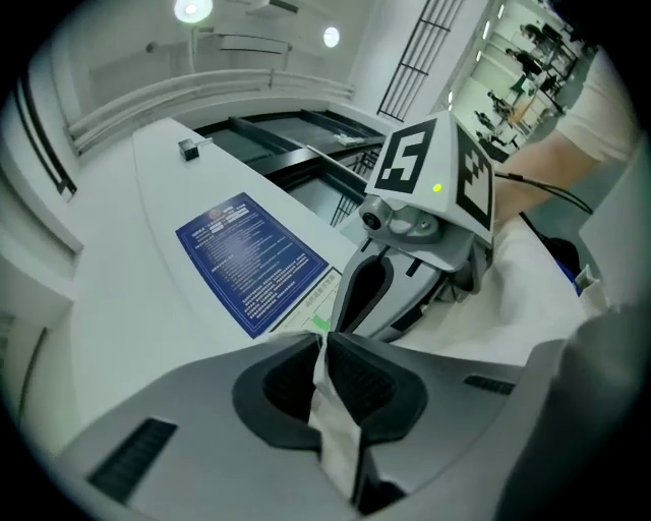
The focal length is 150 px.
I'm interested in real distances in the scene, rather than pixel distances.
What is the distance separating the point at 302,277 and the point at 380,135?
4.164 meters

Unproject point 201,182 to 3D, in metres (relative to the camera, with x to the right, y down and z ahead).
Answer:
(-0.547, -0.338, 0.542)

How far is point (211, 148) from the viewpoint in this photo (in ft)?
2.306

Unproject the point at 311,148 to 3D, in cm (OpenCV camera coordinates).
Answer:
(-13.2, -117.0, 143.2)

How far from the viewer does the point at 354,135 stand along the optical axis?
8.392ft

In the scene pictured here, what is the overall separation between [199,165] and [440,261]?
101.5 centimetres

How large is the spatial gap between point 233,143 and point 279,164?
1.265 meters

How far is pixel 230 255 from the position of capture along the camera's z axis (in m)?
0.418

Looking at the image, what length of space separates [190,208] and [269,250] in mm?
382

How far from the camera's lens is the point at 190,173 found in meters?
0.560

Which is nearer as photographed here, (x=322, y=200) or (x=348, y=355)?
(x=348, y=355)

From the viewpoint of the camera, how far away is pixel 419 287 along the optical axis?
0.106 metres

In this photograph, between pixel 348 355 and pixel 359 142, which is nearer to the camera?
pixel 348 355

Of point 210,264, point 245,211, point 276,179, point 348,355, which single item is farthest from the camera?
point 276,179

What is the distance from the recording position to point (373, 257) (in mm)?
140

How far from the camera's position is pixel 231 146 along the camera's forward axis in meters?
1.619

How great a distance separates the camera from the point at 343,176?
1430 millimetres

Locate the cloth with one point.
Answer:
[336, 428]
